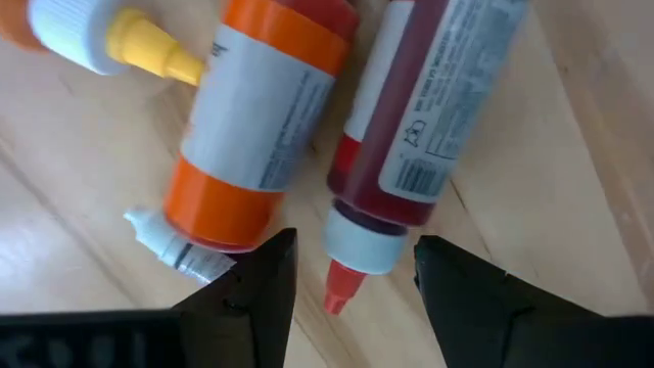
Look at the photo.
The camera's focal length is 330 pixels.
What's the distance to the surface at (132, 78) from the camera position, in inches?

4.5 in.

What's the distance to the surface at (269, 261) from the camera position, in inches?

3.1 in.

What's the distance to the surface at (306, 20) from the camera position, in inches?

3.2 in.

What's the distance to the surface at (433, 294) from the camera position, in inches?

3.6 in.

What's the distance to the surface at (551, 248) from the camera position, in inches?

5.1 in.

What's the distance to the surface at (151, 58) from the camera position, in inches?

3.7 in.

